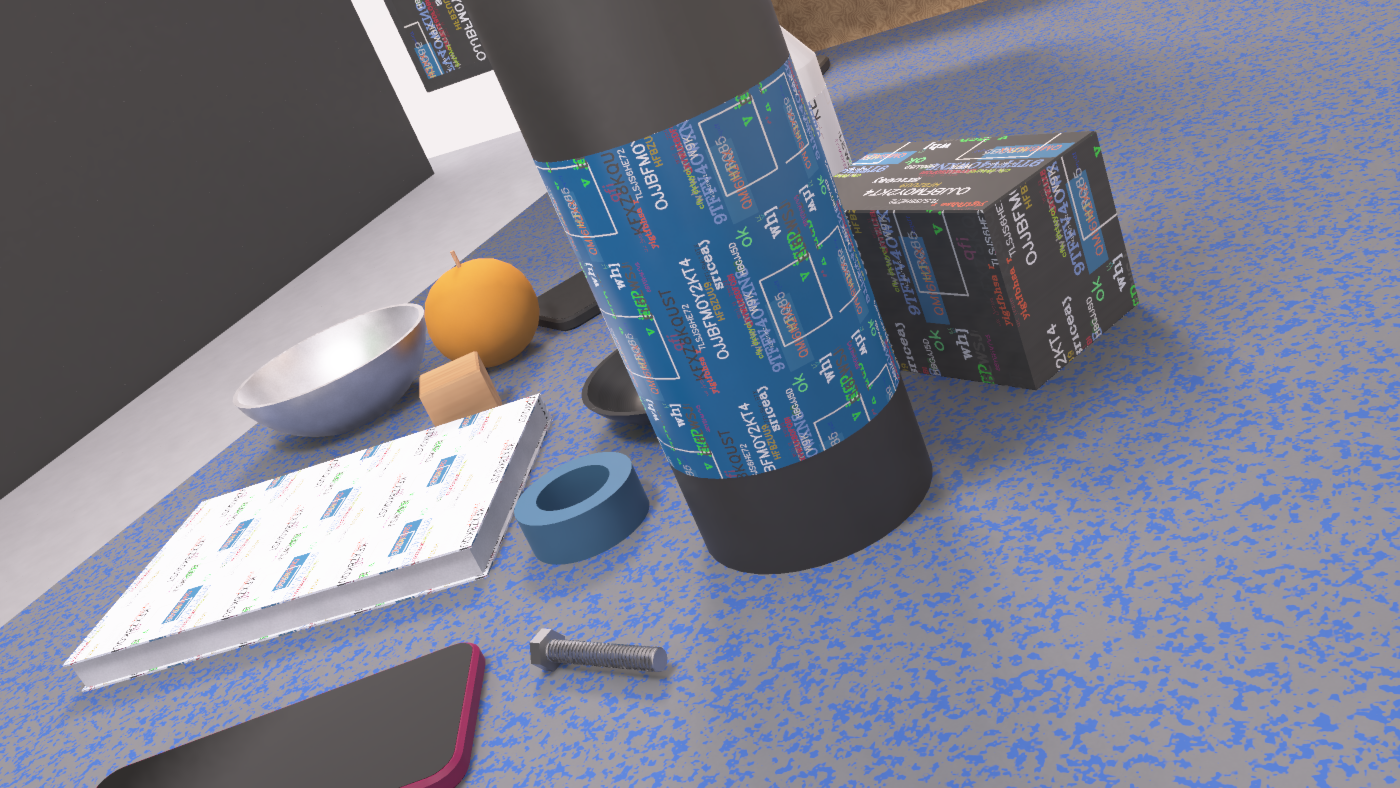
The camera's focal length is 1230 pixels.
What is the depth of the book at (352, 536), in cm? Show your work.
True span ~ 20.6 cm
Edges: (104, 616), (526, 481)
Span in the image = sqrt((526 - 104)**2 + (616 - 481)**2) = 443 px
Distance = focal length * true span / span in the image = 1230 * 20.6 / 443 = 57.2 cm
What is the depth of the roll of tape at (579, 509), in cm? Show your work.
True span ~ 4.9 cm
Edges: (526, 536), (638, 480)
Span in the image = sqrt((638 - 526)**2 + (536 - 480)**2) = 125 px
Distance = focal length * true span / span in the image = 1230 * 4.9 / 125 = 48.2 cm
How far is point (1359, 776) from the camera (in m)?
0.26
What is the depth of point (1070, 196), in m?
0.46
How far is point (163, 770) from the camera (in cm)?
43.9
